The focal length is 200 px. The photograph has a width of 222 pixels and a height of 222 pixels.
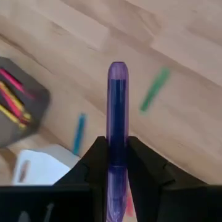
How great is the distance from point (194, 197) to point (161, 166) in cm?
2.9

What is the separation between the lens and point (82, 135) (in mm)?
407

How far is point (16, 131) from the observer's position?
15.16 inches

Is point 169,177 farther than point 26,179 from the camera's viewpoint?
No

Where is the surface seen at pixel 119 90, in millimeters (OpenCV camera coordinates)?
(4, -9, 95)

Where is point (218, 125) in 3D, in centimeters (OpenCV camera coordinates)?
(16.1, 2.2, 30.9)

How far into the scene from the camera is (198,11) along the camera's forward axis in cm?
30.2

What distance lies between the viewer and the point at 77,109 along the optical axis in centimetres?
40.5

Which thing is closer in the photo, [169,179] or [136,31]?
[169,179]

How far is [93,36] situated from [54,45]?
0.093m

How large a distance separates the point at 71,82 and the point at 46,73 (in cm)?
6.9

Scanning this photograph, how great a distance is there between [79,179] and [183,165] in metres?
0.310

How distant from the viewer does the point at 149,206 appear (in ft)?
0.226

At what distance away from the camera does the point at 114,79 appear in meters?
0.094

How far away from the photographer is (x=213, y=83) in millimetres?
305

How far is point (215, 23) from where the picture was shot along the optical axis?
11.64 inches
